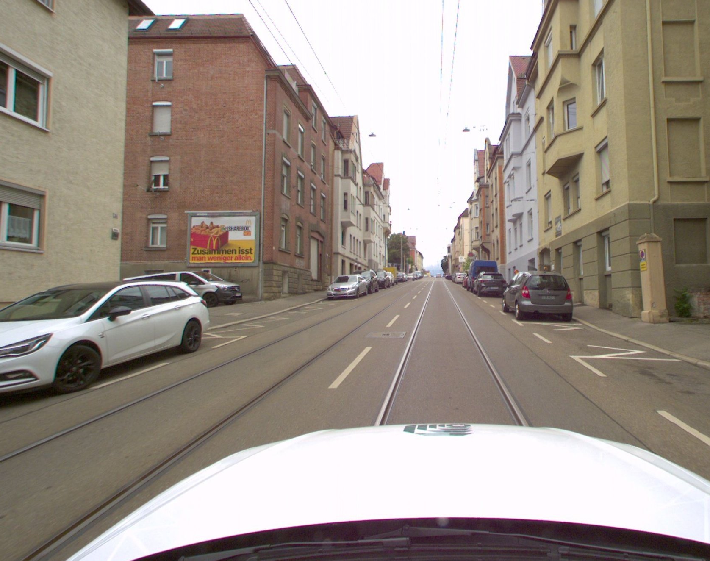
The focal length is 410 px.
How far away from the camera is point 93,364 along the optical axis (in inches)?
259

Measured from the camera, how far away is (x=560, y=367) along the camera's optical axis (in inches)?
240

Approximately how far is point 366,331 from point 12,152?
8401 mm

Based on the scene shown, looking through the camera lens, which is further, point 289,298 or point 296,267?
point 296,267

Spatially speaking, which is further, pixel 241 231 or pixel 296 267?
pixel 296 267

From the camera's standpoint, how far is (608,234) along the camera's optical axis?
1361 centimetres

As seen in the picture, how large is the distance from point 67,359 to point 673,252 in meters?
14.4

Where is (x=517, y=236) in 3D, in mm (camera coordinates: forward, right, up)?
(29990, 12604, 3358)

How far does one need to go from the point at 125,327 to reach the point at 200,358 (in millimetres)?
1357

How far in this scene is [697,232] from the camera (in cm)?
1101

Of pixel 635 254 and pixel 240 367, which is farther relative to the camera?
pixel 635 254

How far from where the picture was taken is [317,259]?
32.2 meters

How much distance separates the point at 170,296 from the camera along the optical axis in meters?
8.68

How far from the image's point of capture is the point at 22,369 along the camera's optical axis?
590cm

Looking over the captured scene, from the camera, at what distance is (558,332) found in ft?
32.3

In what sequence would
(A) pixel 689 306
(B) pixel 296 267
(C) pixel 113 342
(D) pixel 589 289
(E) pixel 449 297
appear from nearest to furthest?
1. (C) pixel 113 342
2. (A) pixel 689 306
3. (D) pixel 589 289
4. (E) pixel 449 297
5. (B) pixel 296 267

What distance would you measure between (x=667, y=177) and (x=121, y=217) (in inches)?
642

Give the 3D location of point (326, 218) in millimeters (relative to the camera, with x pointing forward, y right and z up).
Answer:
(34183, -2008, 4988)

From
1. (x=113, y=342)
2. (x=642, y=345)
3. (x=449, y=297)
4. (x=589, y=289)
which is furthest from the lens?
(x=449, y=297)

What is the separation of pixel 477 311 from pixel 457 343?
23.2ft

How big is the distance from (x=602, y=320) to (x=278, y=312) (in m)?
12.5

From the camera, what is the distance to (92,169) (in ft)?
39.7

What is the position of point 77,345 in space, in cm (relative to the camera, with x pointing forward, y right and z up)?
(641, -364, -85)
